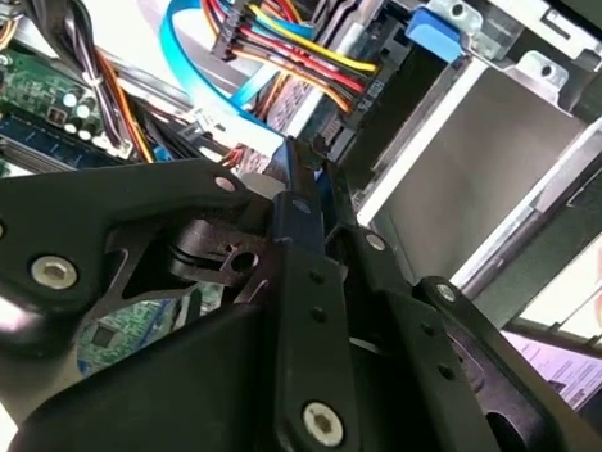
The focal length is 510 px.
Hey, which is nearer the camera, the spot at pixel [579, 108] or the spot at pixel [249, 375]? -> spot at pixel [249, 375]
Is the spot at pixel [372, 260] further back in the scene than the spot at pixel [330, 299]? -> yes
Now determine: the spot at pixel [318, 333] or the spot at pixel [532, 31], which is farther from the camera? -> spot at pixel [532, 31]
